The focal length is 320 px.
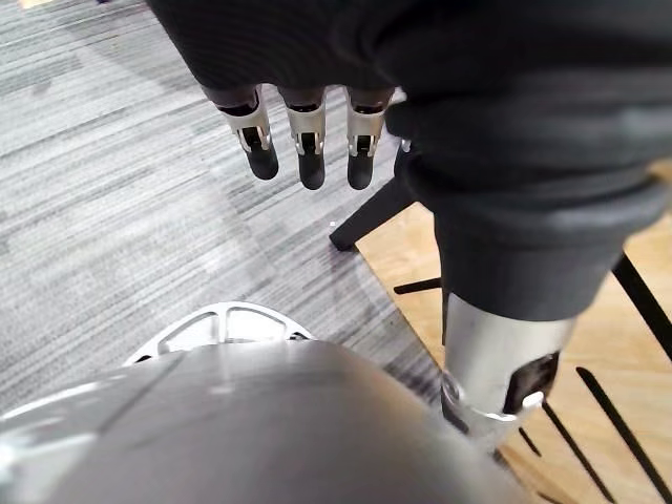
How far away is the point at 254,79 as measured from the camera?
8.5 centimetres

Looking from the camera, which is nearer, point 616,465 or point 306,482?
point 306,482

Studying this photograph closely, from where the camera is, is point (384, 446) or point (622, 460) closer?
point (384, 446)

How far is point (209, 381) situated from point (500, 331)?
115 millimetres

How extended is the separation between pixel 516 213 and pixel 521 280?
0.049ft

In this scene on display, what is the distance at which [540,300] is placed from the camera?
2.48 inches

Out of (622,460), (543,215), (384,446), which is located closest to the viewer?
(543,215)

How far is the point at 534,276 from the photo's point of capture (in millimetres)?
61

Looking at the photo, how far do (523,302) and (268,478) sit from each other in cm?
6.1

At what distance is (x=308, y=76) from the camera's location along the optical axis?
0.267 ft

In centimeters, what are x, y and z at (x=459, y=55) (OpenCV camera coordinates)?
(1.8, -3.2, 4.8)

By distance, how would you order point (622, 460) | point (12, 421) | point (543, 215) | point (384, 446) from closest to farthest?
point (543, 215), point (384, 446), point (622, 460), point (12, 421)

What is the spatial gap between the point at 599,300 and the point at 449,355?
0.167 feet

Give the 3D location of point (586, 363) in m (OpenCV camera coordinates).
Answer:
(0.086, 0.036, 0.113)

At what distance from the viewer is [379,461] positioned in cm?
7.8

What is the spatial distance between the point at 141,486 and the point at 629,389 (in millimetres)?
143

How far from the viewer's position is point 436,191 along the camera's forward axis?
0.063 meters

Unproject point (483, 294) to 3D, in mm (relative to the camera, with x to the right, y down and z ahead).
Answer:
(29, 7, 67)

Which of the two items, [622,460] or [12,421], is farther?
[12,421]

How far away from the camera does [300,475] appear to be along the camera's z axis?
63 millimetres

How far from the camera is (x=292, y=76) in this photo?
0.268 ft

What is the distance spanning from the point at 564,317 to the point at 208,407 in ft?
0.332

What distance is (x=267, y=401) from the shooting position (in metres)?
0.102
